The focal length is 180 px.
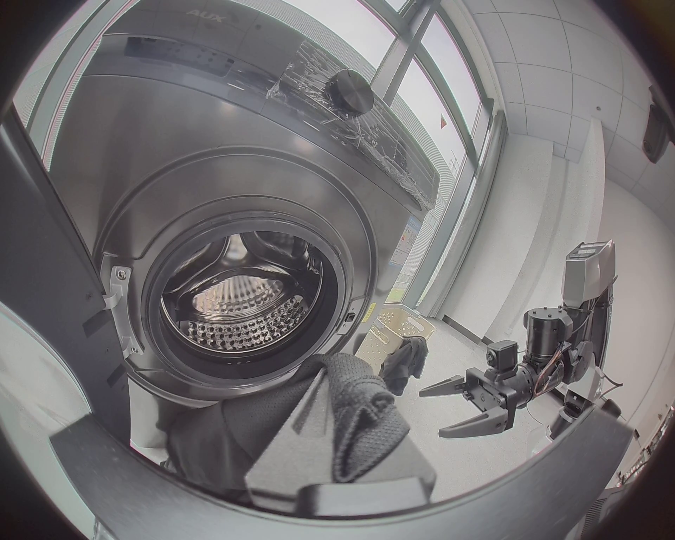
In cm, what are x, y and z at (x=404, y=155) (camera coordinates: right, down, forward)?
(11.0, -18.7, 25.9)

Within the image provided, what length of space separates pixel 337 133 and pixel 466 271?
2.35m

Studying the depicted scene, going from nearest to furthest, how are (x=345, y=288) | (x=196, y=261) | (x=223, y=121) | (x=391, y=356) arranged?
(x=223, y=121)
(x=345, y=288)
(x=196, y=261)
(x=391, y=356)

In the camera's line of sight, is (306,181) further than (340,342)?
No

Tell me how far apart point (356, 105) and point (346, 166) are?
78mm

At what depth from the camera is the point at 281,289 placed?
620mm

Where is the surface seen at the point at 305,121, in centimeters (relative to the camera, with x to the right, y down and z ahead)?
(-3.4, -15.8, 16.0)

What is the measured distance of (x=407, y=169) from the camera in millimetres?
273

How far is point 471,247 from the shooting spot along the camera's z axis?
1890 mm

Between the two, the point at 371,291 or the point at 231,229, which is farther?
the point at 371,291

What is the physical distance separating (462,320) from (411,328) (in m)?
1.55

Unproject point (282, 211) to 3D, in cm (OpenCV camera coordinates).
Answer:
(-6.6, -7.0, 20.8)

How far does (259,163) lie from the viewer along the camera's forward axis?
0.542ft

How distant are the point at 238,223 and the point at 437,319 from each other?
2.50 meters

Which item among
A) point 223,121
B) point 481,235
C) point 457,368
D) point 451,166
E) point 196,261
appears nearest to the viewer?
point 223,121

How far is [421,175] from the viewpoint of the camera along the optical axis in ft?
1.00

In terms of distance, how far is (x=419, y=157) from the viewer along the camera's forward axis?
28.9 centimetres

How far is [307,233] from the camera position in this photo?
236 mm

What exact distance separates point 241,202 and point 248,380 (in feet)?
1.03

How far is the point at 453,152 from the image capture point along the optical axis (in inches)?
56.23

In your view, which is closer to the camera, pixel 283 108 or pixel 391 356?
pixel 283 108

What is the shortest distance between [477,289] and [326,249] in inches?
91.47

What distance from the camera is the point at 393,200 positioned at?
29.4 cm
